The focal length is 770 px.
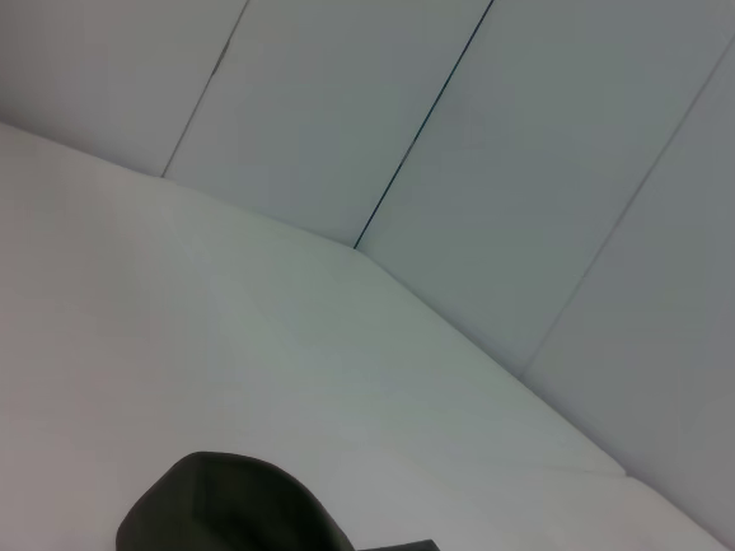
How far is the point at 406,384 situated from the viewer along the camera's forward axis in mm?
776

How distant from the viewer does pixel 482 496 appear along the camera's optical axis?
61.6cm

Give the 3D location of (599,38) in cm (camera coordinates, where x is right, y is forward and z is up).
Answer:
(32.9, 110.3, 33.6)

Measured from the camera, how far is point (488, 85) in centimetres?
121.2

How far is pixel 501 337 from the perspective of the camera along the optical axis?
1119 millimetres

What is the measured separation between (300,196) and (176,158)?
225 mm

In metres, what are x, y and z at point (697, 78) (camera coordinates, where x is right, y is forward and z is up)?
(0.423, 1.000, 0.253)

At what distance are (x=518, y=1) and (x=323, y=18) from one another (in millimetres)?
329

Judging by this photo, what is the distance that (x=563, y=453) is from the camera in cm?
85.4

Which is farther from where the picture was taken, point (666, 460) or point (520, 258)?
point (520, 258)

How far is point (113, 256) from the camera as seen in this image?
678 millimetres

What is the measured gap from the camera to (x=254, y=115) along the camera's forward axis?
1.078 m

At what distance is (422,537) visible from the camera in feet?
1.633

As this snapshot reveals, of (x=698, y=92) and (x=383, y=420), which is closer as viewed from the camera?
(x=383, y=420)

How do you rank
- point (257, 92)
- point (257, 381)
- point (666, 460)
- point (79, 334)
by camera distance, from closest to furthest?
1. point (79, 334)
2. point (257, 381)
3. point (666, 460)
4. point (257, 92)

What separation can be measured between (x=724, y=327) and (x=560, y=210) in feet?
0.907

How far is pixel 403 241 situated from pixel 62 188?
24.03 inches
